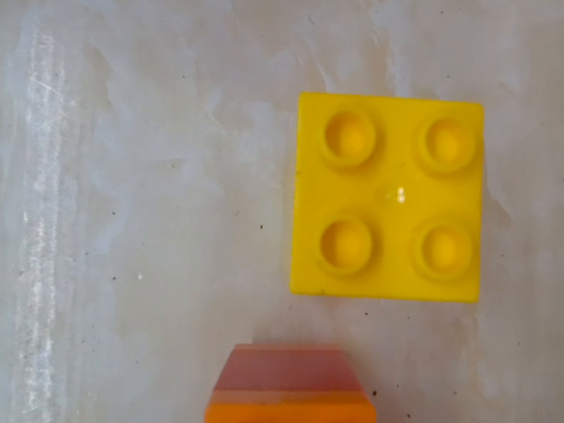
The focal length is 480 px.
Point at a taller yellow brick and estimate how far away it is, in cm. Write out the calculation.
Location: (387, 182)
Edges: (295, 193), (480, 201)
Size in the image = √((480 − 295)² + (201 − 193)²) = 185 px
True size ≈ 3.2 cm
Depth = focal length × true size ÷ size in the image = 480 × 3.2 ÷ 185 = 8.3 cm
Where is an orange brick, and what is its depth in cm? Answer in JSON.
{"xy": [291, 413], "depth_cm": 8.7}
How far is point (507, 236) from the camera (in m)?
0.16
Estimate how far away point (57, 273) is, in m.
0.15
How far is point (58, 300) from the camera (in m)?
0.15
